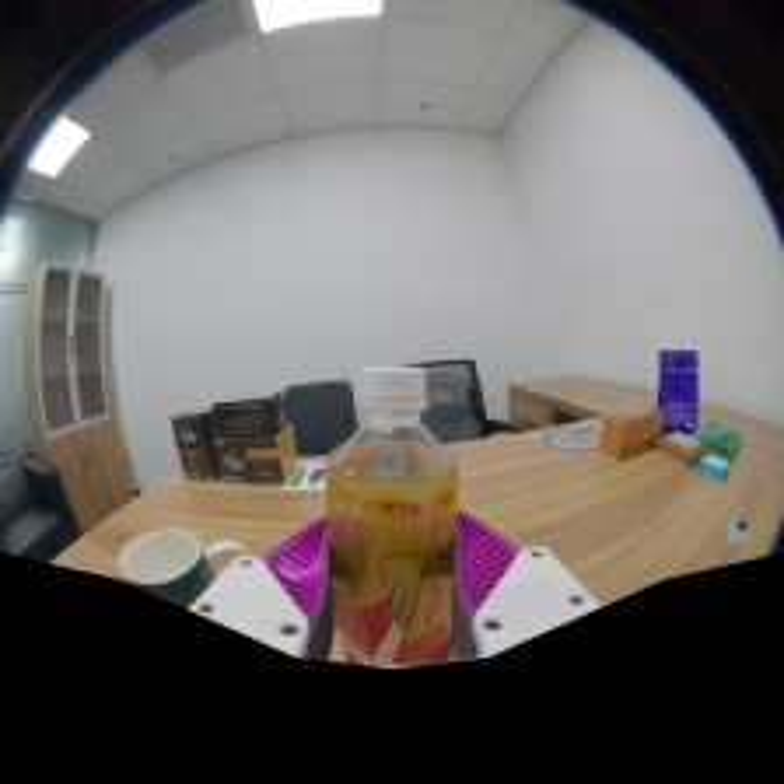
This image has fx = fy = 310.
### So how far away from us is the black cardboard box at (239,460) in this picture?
21.2in

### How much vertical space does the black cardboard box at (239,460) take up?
3.4in

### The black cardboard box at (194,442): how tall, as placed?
5.9in

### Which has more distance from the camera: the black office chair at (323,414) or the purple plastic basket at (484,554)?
The black office chair

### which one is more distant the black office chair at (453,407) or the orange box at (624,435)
The black office chair

